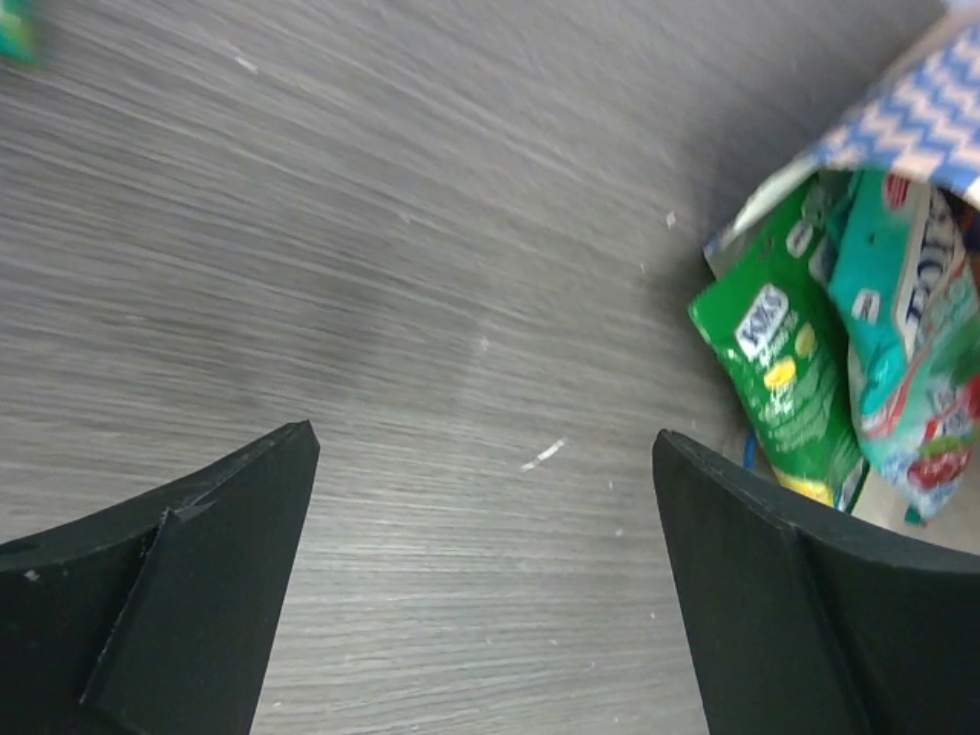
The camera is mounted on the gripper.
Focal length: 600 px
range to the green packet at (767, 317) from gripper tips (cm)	18.1
